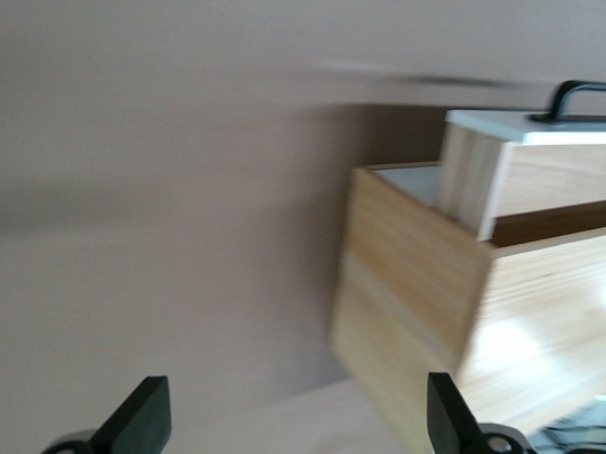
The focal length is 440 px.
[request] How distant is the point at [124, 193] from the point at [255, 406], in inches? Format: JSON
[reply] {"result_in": 13.1}
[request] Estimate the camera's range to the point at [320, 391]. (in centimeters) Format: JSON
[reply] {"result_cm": 61.1}
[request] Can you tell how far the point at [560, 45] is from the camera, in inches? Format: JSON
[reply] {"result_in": 20.2}
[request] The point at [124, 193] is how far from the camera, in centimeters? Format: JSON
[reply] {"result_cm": 38.3}
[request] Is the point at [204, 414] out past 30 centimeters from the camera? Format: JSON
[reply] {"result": true}
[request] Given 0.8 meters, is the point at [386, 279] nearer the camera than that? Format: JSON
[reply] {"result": true}
